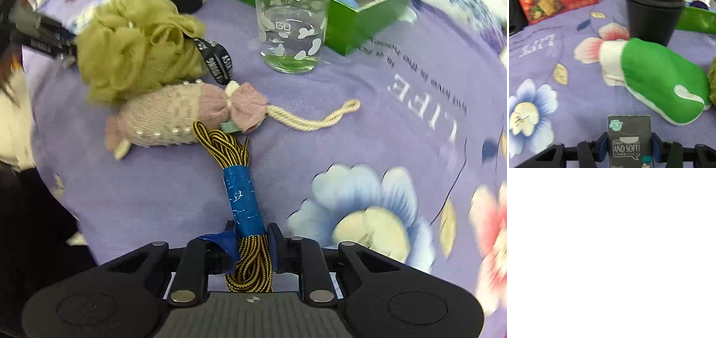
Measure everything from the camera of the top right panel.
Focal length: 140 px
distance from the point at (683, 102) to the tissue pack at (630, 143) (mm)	70
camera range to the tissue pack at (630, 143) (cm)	12.3
